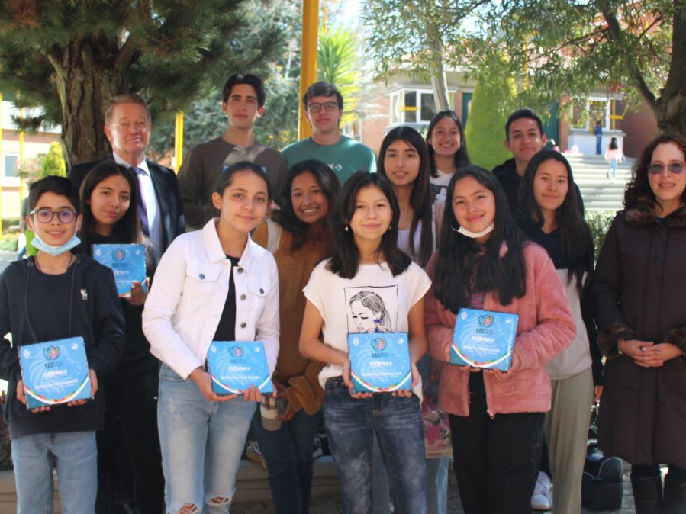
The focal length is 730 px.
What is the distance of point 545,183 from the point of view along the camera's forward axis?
3.69m

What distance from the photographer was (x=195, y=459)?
311 centimetres

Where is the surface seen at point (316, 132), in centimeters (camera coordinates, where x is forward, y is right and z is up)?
(487, -18, 83)

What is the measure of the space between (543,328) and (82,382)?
6.40 ft

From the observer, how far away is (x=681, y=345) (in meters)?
3.31

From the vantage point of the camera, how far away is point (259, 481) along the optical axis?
4.27 metres

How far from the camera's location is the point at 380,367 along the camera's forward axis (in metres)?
2.97

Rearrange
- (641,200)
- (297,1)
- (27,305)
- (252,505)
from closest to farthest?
(27,305) < (641,200) < (252,505) < (297,1)

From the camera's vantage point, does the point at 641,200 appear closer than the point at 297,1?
Yes

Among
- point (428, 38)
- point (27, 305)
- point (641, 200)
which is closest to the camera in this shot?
point (27, 305)

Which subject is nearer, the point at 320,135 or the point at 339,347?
the point at 339,347

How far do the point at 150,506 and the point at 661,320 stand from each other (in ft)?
8.68

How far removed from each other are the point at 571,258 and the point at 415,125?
27.0 meters

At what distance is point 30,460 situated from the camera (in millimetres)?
3010

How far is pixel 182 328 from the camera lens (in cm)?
315

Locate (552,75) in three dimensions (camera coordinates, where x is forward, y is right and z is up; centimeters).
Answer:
(592, 170, 147)

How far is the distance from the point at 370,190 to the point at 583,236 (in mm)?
1183

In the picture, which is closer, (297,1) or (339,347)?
(339,347)

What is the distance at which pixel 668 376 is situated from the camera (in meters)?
3.43

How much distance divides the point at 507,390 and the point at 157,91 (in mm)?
3512

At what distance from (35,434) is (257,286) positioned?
1090mm

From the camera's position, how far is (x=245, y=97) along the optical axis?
15.5ft

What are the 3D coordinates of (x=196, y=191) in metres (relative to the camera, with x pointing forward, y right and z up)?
(4.68, -0.93, 0.42)
